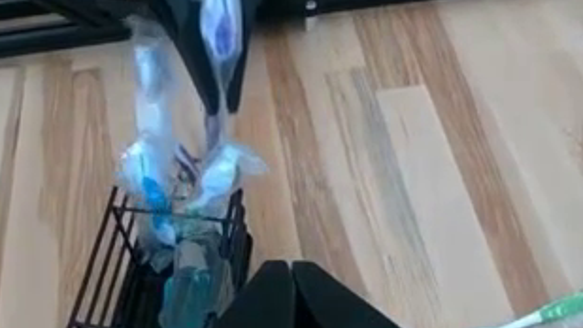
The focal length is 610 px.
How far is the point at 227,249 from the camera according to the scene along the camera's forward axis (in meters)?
0.350

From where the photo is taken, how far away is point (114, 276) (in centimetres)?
40.6

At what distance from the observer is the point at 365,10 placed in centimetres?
59.5

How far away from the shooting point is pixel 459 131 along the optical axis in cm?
50.9

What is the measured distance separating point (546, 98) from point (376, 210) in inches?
7.18

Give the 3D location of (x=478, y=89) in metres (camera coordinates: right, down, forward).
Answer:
(0.155, -0.062, 0.535)

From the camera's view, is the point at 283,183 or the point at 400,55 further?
the point at 400,55

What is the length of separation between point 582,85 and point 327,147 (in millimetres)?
222

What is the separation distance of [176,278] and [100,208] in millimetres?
156

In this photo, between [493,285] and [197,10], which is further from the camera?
[493,285]

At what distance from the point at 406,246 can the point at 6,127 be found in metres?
0.347

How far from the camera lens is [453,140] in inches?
19.77

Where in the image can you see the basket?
[148, 302]

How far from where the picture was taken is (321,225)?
0.457 meters

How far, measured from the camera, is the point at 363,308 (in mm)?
85

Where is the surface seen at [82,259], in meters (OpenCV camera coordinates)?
(-0.155, 0.070, 0.438)

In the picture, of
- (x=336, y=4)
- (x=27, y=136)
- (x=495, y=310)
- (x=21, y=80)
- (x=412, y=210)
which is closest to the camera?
(x=495, y=310)

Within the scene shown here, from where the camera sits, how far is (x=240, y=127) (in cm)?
51.1
